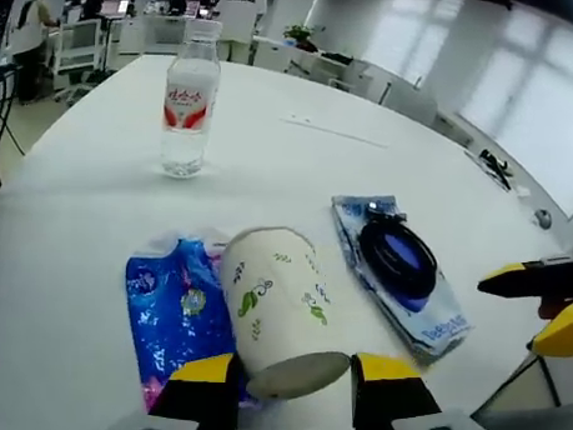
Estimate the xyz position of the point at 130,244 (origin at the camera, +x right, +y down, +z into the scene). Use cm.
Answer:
(-13.8, 2.3, 20.3)

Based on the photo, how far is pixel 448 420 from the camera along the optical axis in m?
0.046

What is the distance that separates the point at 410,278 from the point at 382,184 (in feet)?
0.784

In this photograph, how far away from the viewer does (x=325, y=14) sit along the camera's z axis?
4645 millimetres

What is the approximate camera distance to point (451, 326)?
0.716 feet

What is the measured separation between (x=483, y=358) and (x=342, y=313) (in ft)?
0.668

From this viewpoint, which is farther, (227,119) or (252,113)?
(252,113)

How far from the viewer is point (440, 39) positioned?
8.047 feet

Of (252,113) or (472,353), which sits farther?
(252,113)

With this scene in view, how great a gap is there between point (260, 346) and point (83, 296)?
155 mm

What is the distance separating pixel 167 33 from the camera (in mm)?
1862

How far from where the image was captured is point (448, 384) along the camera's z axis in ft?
0.598

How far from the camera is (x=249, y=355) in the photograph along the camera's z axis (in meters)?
0.105

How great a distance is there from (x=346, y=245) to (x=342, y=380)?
0.147m

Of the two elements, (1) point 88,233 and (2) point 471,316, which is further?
(2) point 471,316

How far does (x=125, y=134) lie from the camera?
32.9 centimetres

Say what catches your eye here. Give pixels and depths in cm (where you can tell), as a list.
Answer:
- bright blue packet (169,324): 15.1 cm
- clear bottle (186,109)
- pale blue-lettered pouch (432,324): 21.8 cm
- bench (74,230): 19.0 cm
- cream paper cup (276,316): 11.3 cm

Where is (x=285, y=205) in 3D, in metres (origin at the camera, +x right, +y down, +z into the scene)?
(-0.001, -0.011, 0.309)
